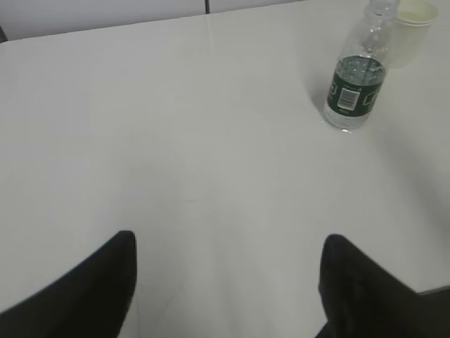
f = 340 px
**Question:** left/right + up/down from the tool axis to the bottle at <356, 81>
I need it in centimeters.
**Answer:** 15 to the right / 1 up

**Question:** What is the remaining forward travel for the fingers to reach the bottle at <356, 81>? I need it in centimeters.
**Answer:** 33

